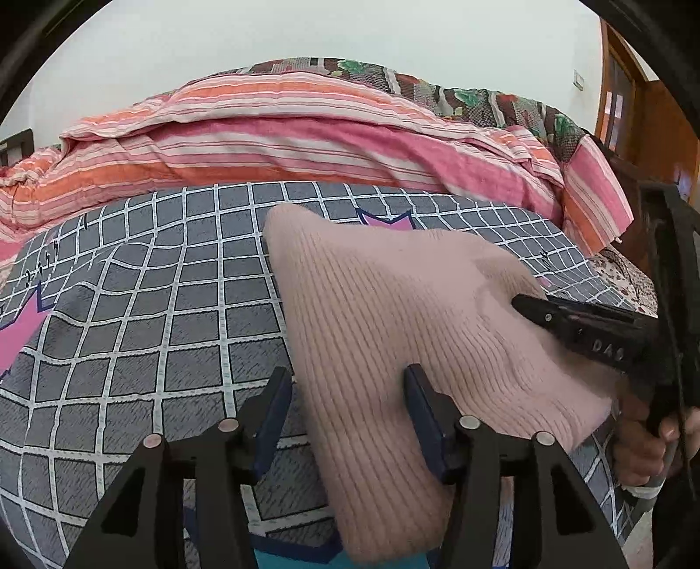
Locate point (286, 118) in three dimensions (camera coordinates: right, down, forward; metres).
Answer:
(-0.087, -0.271, 0.318)

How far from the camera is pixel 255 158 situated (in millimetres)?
334

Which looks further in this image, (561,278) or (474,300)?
(561,278)

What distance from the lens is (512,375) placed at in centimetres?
11.4

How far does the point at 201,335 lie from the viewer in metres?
0.162

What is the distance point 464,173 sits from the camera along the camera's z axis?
1.313 ft

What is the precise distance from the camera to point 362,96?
0.344m

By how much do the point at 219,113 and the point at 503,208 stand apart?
49.1 centimetres

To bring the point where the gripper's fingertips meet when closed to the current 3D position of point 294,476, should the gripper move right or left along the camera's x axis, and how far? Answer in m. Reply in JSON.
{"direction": "left", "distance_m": 0.023}

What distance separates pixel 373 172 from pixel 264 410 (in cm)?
39.2

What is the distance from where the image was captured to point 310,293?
144 millimetres

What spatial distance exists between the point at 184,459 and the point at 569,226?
27.73 inches

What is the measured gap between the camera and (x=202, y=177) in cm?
32.8

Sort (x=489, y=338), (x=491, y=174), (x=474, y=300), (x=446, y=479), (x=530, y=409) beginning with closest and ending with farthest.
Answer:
1. (x=446, y=479)
2. (x=530, y=409)
3. (x=489, y=338)
4. (x=474, y=300)
5. (x=491, y=174)

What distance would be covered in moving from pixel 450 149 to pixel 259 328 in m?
0.422

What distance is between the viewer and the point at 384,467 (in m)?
0.083

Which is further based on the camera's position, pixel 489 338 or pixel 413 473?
pixel 489 338

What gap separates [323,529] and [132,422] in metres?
0.111

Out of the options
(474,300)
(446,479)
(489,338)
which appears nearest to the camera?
(446,479)

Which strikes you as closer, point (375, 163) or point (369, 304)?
point (369, 304)

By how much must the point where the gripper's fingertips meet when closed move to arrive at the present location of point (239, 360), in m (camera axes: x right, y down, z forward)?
(-0.063, -0.001, 0.019)

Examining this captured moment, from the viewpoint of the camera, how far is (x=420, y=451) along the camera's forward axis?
8.7 cm

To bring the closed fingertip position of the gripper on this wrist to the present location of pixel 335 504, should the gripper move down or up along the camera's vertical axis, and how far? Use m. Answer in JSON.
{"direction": "down", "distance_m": 0.039}

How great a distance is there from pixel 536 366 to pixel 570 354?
0.041 m

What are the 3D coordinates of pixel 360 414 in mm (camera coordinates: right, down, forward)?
(6, 44, 100)

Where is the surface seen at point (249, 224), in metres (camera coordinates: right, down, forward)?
(-0.108, -0.090, 0.279)

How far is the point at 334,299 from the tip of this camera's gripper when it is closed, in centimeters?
3.9
